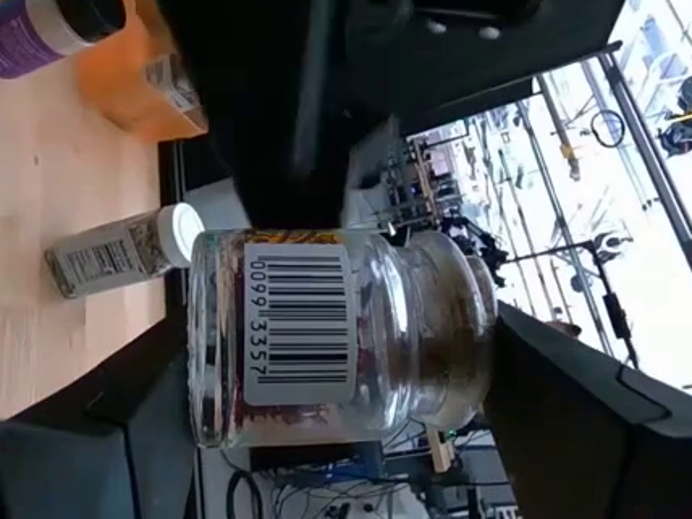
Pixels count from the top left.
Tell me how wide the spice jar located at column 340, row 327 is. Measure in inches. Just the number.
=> 2.0
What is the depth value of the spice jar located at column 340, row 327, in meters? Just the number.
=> 0.088
